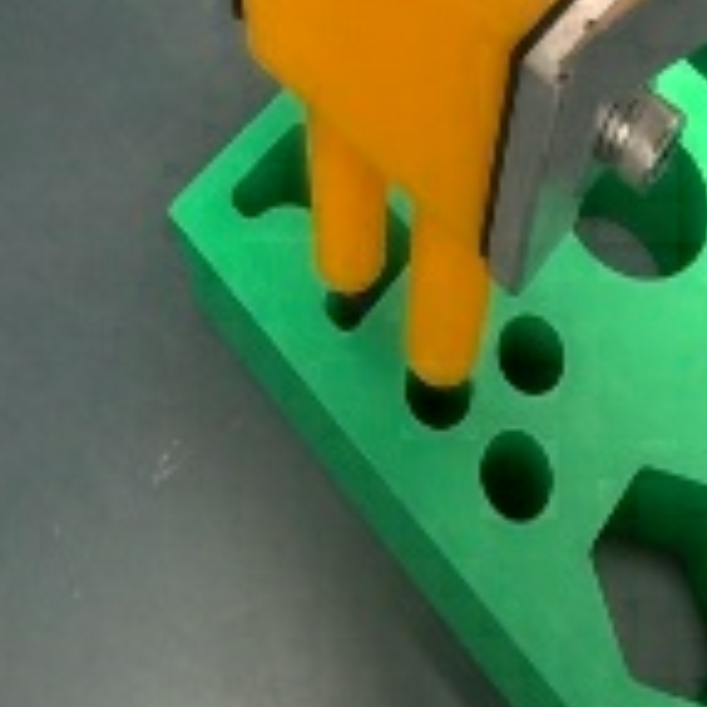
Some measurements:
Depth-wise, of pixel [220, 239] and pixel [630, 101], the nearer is pixel [630, 101].
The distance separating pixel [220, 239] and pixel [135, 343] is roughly 6.5cm.
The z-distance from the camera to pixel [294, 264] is 26.6cm.
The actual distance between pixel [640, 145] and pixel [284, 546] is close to 19.7cm.
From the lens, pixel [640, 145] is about 11.7cm away.
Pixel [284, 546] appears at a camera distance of 28.5cm.
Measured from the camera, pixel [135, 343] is 31.3cm away.
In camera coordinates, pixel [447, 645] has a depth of 27.4cm.
